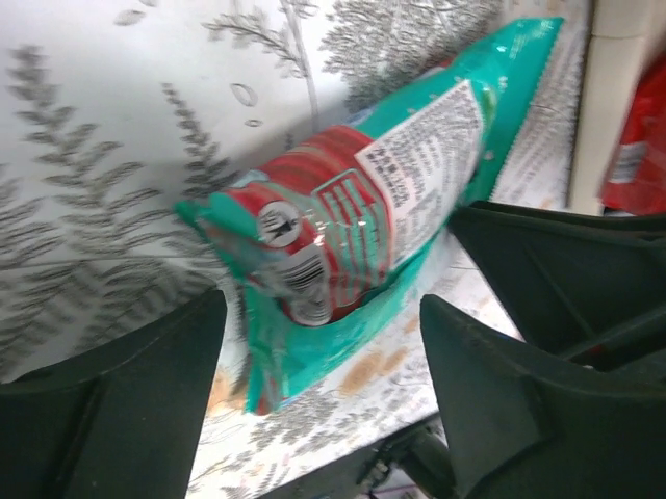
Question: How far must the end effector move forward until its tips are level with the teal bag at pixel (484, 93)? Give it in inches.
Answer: 2.5

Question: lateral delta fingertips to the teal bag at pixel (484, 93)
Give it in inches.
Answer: 2.4 right

